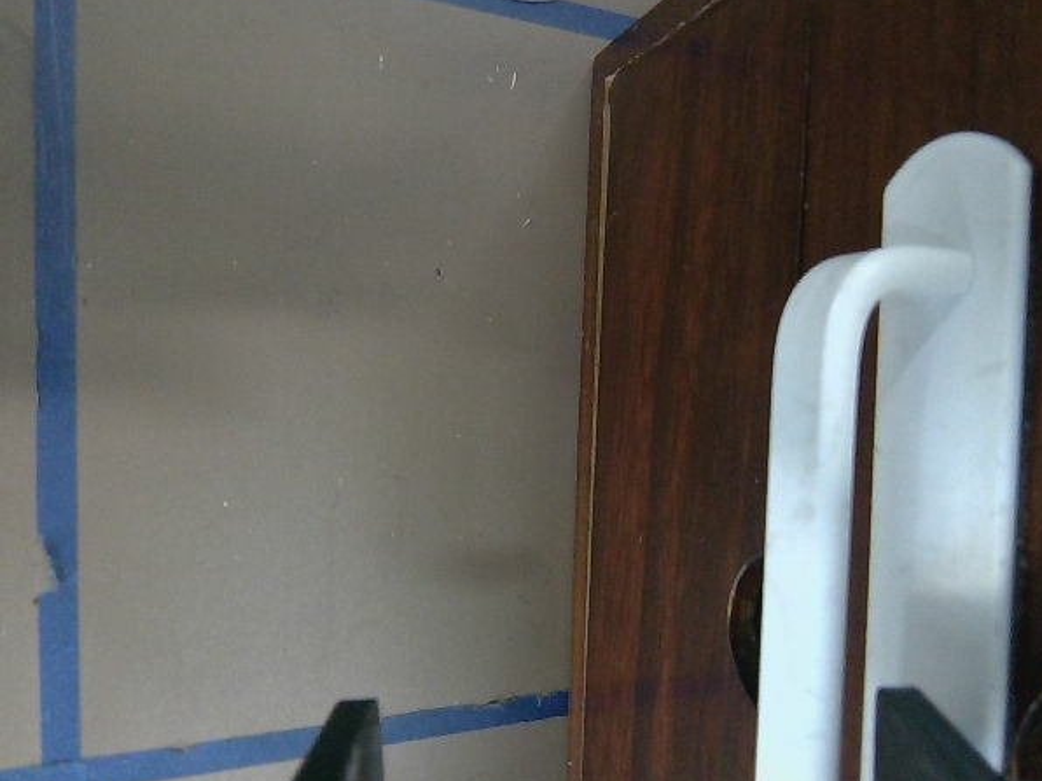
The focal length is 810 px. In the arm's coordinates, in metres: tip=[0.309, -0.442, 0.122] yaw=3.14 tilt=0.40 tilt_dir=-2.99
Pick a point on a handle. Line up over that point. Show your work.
Handle: pixel (946, 275)
Going straight down, the gripper lands at: (458, 573)
Gap right in the picture ≈ 0.039 m
Gap up in the picture ≈ 0.082 m
Picture right, in the arm's axes = (cos(yaw), sin(yaw)) = (cos(3.14), sin(3.14)) = (-1.000, 0.002)
Picture up, in the arm's axes = (-sin(yaw), cos(yaw)) = (-0.002, -1.000)
Move = gap right * picture right + gap up * picture up = 0.039 * (-1.000, 0.002) + 0.082 * (-0.002, -1.000) = (-0.039, -0.082) m
Goal = tip + move = (0.309, -0.442) + (-0.039, -0.082) = (0.270, -0.524) m
Length of the move = sqrt((-0.039)^2 + (-0.082)^2) = 0.091 m
Lined up before moving (within 0.02 m)? 0.091 >= 0.02, so no
